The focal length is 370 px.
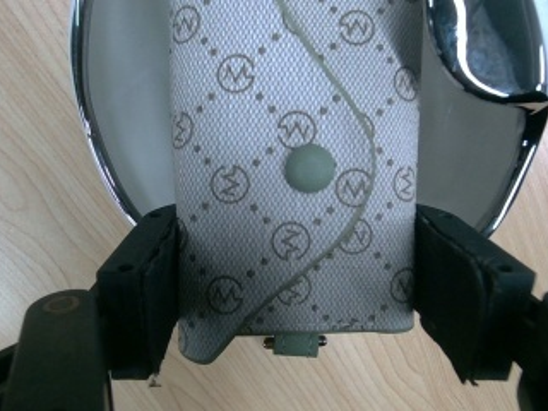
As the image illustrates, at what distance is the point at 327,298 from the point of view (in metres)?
0.087

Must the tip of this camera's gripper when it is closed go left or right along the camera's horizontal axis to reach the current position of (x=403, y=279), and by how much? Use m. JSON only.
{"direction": "right", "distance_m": 0.024}

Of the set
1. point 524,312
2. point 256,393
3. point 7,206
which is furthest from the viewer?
point 256,393

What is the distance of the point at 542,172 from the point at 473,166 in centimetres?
17.5

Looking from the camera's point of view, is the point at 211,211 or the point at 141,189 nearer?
the point at 211,211

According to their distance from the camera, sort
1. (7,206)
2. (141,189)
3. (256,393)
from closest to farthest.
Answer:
(141,189)
(7,206)
(256,393)

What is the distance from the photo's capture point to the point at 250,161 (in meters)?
0.082

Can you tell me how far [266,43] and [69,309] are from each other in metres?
0.064

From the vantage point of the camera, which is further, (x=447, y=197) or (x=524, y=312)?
(x=447, y=197)

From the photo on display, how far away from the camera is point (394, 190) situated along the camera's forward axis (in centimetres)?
8.5

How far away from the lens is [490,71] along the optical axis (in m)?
0.081

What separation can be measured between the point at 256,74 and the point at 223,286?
48mm

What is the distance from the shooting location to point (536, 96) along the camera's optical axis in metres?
0.087

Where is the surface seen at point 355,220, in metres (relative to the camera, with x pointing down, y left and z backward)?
(0.003, -0.018, -0.084)

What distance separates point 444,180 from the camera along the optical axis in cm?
12.6

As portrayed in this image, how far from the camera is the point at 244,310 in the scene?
3.42 inches

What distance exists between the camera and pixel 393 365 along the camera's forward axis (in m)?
0.248

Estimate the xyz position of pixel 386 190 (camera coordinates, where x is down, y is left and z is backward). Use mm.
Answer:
(-3, -25, -84)

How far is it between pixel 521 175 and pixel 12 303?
0.703 feet

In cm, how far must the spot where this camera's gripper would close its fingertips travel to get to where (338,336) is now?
14.4

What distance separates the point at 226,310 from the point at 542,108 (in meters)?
0.090

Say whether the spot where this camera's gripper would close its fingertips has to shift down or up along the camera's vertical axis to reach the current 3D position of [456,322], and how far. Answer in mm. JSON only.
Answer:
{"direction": "down", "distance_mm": 17}

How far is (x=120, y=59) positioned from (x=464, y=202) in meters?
0.115

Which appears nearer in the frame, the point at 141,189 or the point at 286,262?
the point at 286,262

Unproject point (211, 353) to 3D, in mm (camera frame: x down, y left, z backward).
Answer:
(35, 15, -88)

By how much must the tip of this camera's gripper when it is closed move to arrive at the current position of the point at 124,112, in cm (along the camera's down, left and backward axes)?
(-3.6, 5.4, -0.4)

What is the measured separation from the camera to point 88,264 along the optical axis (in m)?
0.180
